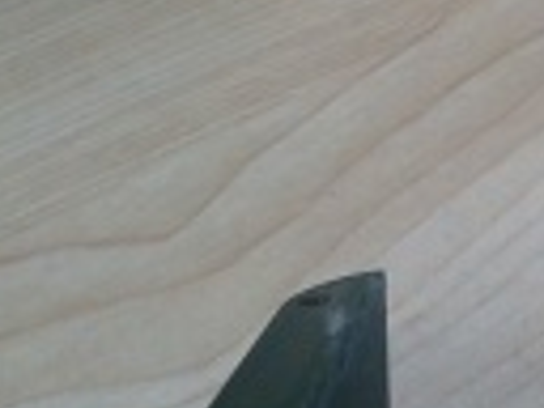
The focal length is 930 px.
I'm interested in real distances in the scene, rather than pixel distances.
**How far is the spot at pixel 346,53 to the spot at pixel 99,112?**
Roughly 4.4 cm.

**What depth does the camera see the spot at pixel 346,91 at?**
Maybe 16.3 cm.

**Can you tell how far the spot at pixel 70,384 is from the camera?**
I'd say 14.5 cm.

